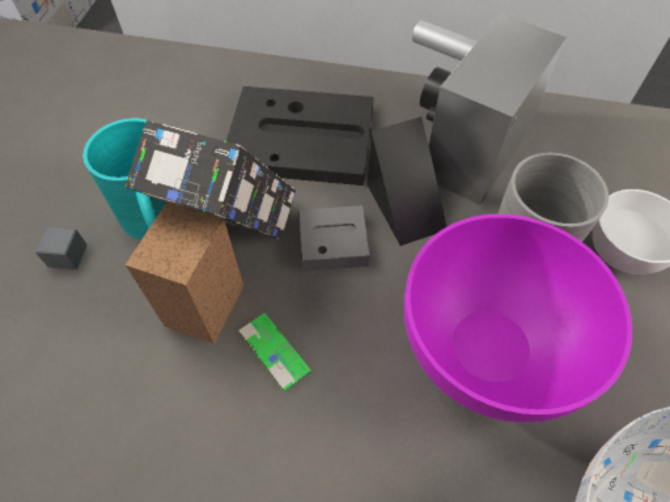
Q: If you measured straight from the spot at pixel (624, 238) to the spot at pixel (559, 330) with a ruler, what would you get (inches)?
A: 5.2
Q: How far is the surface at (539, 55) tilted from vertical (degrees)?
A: 90
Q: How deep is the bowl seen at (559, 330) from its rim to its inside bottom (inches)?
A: 3.0
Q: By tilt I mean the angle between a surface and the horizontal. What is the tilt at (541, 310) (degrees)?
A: 41
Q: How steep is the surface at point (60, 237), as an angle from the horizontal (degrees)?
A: 0
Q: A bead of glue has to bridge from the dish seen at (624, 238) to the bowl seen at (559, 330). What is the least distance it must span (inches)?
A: 2.6
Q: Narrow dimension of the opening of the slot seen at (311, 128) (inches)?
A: 0.8
